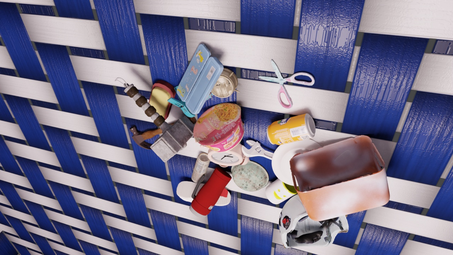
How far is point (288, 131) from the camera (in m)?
1.009
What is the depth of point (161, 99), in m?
1.173
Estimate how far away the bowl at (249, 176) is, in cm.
127.6
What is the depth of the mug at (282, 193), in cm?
121.9
